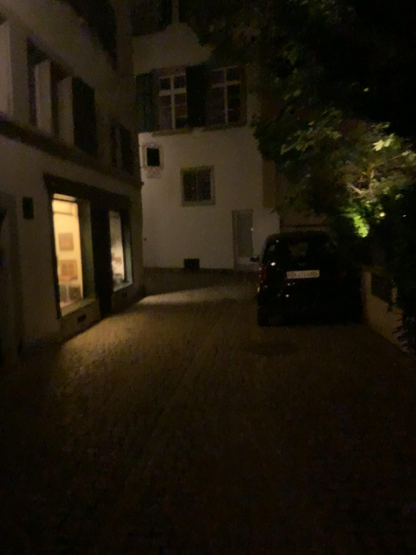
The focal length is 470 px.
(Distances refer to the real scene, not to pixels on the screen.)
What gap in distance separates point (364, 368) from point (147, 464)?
2.72m

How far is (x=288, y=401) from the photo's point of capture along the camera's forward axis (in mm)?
4160

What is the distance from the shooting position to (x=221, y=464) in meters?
3.12

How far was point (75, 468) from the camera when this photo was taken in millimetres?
3131

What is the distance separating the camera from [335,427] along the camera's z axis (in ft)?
11.7

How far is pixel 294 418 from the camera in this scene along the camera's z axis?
3783mm

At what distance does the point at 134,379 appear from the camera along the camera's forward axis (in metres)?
4.93

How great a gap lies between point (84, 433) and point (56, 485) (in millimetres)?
765

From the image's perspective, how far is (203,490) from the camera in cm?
282

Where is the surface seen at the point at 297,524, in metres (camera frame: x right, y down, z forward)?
(0.47, 1.32, 2.44)

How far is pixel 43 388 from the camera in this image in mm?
4652

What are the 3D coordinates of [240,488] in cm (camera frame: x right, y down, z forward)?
(20, 131, 282)

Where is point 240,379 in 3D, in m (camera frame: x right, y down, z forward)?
(0.35, 1.12, 4.83)

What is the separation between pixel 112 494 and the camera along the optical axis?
2.83 m
